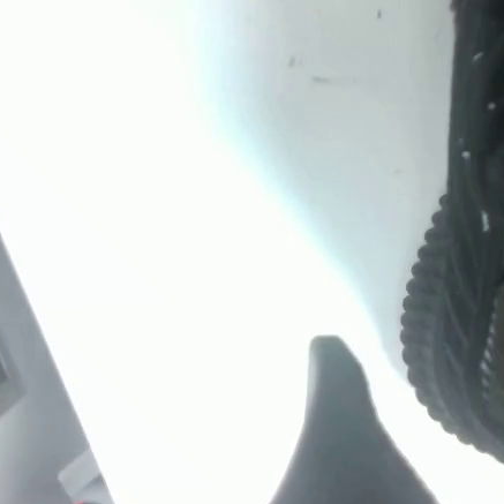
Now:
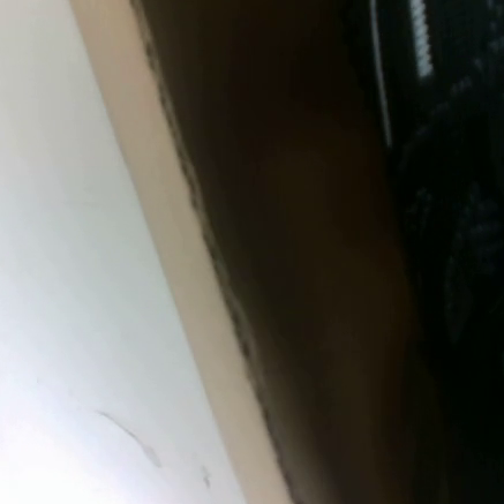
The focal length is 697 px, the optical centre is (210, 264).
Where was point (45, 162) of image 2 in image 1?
out of view
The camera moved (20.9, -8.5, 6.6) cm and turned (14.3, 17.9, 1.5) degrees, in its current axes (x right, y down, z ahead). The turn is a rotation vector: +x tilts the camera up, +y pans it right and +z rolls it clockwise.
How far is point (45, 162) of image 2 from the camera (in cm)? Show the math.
Match in image 1: out of view, so can't triangulate
Estimated depth ≈ 20.5 cm
